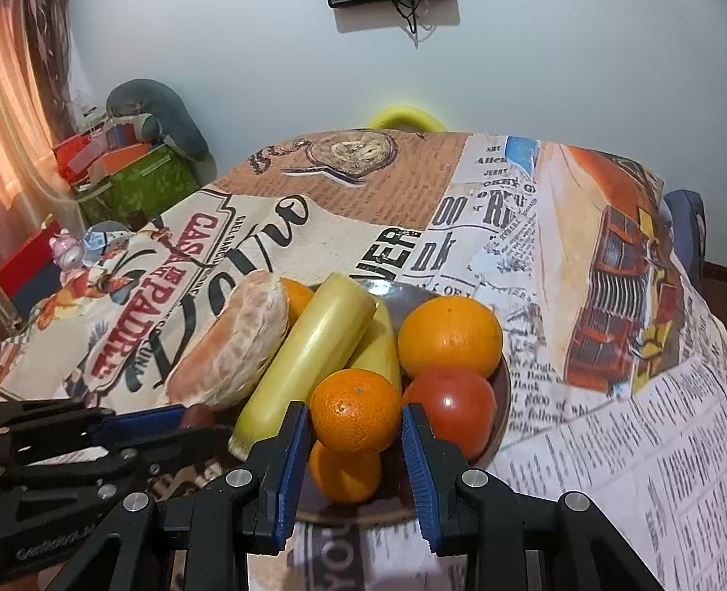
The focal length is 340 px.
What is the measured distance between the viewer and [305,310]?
0.190 m

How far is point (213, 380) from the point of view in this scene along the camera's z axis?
167 mm

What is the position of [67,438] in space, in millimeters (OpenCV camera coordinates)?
(-147, 66, 112)

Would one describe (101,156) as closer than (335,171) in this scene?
No

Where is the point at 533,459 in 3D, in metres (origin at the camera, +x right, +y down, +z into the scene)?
(0.096, 0.088, 0.159)

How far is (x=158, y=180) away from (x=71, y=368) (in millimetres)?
1306

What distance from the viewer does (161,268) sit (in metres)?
0.341

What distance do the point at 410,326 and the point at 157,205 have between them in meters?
1.469

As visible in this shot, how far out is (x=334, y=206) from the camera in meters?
0.404

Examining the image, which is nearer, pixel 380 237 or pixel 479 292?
pixel 479 292

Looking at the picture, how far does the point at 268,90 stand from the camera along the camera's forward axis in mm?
1163

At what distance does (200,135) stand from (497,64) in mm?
1227

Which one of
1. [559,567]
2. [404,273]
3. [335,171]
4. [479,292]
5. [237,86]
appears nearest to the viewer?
[559,567]

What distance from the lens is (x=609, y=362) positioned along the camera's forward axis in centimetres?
19.4

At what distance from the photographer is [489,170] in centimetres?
40.8

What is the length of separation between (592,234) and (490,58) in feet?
3.188

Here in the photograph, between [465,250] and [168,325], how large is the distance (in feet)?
0.915

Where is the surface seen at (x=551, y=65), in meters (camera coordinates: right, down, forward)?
(0.619, -0.780, 0.829)

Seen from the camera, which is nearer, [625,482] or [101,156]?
[625,482]

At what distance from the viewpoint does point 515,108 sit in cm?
98.1

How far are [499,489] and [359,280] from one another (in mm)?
235

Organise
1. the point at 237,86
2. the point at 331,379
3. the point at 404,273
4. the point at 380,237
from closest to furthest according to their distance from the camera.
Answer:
the point at 331,379
the point at 404,273
the point at 380,237
the point at 237,86

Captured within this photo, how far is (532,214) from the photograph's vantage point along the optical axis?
33.1 centimetres
